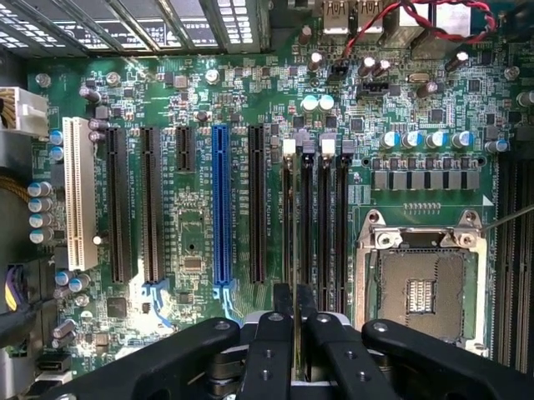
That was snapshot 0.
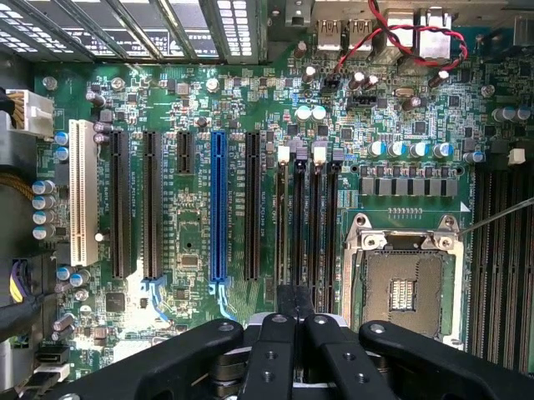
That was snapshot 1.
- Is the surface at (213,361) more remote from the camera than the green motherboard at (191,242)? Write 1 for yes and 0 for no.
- 0
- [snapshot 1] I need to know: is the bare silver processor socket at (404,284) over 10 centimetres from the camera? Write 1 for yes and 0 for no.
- 1
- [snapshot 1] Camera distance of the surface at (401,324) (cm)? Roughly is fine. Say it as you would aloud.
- Twenty-one centimetres.
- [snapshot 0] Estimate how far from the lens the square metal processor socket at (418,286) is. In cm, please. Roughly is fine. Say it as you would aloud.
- Nineteen centimetres.
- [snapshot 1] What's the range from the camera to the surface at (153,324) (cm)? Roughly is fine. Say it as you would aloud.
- Twenty-one centimetres.
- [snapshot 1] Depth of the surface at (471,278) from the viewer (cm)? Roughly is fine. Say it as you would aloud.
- Twenty-one centimetres.
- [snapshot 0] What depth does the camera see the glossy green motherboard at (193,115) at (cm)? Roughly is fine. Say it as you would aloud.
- Nineteen centimetres.
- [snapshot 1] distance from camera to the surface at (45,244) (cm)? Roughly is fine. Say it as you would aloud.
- Twenty-one centimetres.
